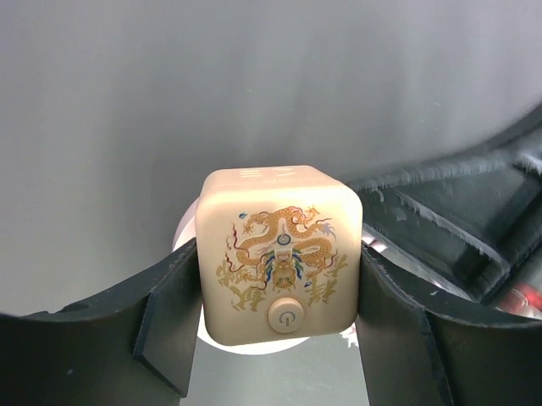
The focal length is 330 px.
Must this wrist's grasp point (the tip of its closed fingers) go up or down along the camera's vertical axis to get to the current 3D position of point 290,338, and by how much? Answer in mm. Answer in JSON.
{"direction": "down", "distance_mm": 30}

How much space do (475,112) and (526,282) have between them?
190 millimetres

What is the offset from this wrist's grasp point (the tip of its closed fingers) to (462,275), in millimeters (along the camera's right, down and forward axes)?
(85, 14, 2)

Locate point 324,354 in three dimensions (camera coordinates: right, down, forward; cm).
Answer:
(3.5, 10.6, 23.0)

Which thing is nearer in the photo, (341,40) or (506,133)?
(341,40)

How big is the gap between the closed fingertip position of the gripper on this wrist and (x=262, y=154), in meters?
0.095

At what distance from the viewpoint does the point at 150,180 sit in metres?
0.209

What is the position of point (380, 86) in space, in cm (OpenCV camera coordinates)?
(8.1, -9.0, 25.2)

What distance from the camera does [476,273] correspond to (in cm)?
14.7

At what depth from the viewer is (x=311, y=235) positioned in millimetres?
113

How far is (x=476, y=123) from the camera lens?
27.2 centimetres

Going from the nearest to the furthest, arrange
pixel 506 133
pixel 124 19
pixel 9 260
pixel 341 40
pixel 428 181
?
1. pixel 428 181
2. pixel 9 260
3. pixel 124 19
4. pixel 341 40
5. pixel 506 133

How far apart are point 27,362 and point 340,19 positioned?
27.1 centimetres

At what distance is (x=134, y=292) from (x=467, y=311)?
0.079m

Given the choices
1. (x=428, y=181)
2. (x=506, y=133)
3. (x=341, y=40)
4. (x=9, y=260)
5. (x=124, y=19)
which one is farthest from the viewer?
(x=506, y=133)

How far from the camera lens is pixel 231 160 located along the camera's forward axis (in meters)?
0.222

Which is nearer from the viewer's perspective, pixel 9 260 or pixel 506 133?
pixel 9 260

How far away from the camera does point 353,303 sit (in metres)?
0.120

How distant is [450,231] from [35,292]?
22.8 centimetres

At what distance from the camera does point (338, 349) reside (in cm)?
23.3

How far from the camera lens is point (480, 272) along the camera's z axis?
0.477 feet

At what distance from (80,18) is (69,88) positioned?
1.79 inches

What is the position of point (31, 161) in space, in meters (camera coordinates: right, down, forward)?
(-0.144, -0.025, 0.194)

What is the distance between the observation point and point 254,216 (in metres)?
0.110

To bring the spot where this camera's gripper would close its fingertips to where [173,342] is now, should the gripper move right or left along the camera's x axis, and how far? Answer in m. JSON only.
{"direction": "left", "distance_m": 0.032}

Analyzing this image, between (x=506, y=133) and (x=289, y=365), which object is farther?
(x=506, y=133)

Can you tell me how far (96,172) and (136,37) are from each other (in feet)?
0.298
